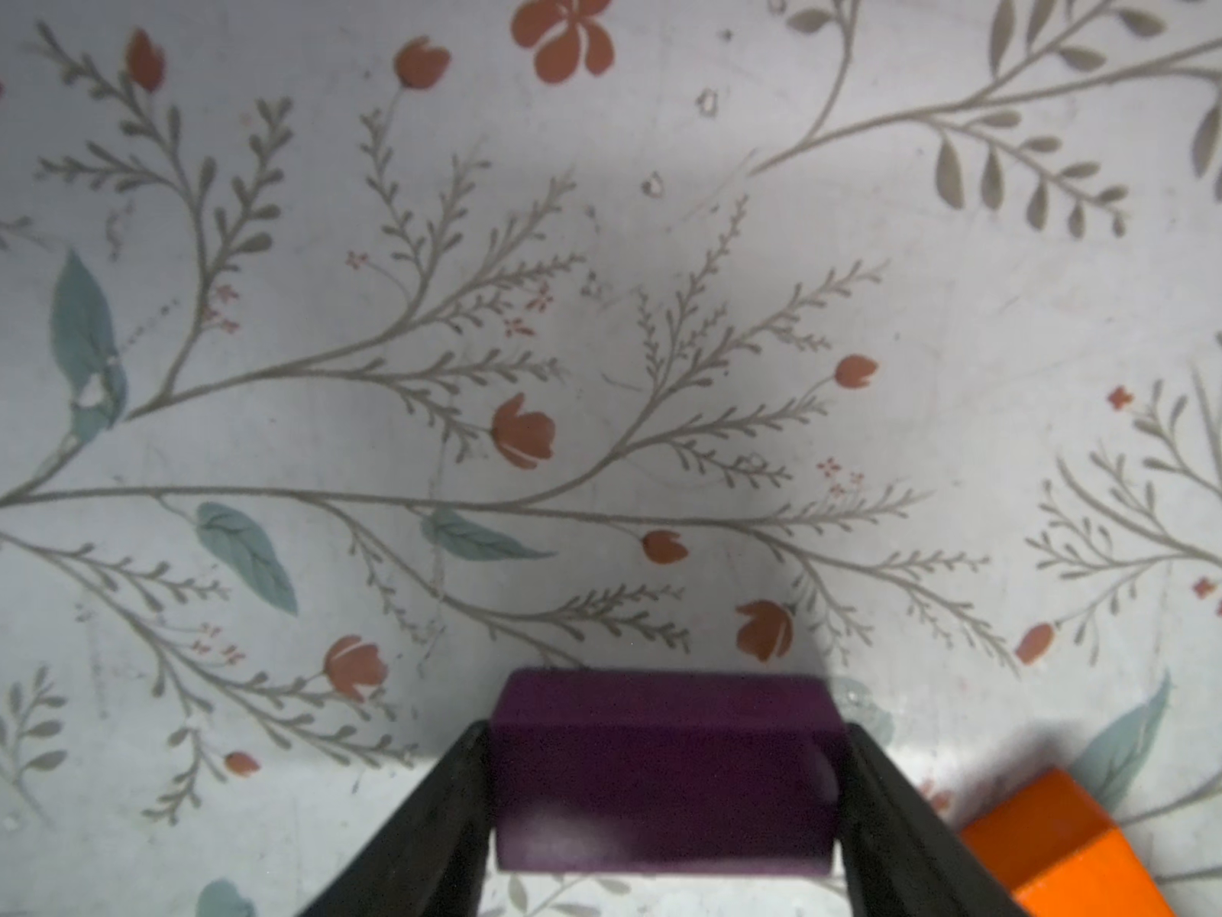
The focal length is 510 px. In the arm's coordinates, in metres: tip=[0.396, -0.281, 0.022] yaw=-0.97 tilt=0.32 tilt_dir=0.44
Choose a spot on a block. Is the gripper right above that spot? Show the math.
Block: at (666, 785)
Where the gripper would land: (667, 750)
Gap right in the image ~ -0.001 m
Gap up in the image ~ 0.001 m
Image right, in the arm's axes = (cos(yaw), sin(yaw)) = (cos(-0.97), sin(-0.97)) = (0.565, -0.825)
Image up, in the arm's axes = (-sin(yaw), cos(yaw)) = (0.825, 0.565)
Move = gap right * image right + gap up * image up = -0.001 * (0.565, -0.825) + 0.001 * (0.825, 0.565) = (0.000, 0.001) m
New position = tip + move = (0.396, -0.281) + (0.000, 0.001) = (0.396, -0.280) m
Length of the move = sqrt(0.000**2 + 0.001**2) = 0.001 m
Lined up (within 0.02 m)? 0.001 < 0.02, so yes
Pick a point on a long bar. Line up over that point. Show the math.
Long bar: at (1063, 850)
Where the gripper would land: (667, 750)
Gap right in the image ~ 0.071 m
Gap up in the image ~ -0.016 m
Image right, in the arm's axes = (cos(yaw), sin(yaw)) = (cos(-0.97), sin(-0.97)) = (0.565, -0.825)
Image up, in the arm's axes = (-sin(yaw), cos(yaw)) = (0.825, 0.565)
Move = gap right * image right + gap up * image up = 0.071 * (0.565, -0.825) + (-0.016) * (0.825, 0.565) = (0.027, -0.068) m
New position = tip + move = (0.396, -0.281) + (0.027, -0.068) = (0.423, -0.349) m
Length of the move = sqrt(0.027**2 + (-0.068)**2) = 0.073 m
Lined up to begin with (within 0.02 m)? 0.073 >= 0.02, so no
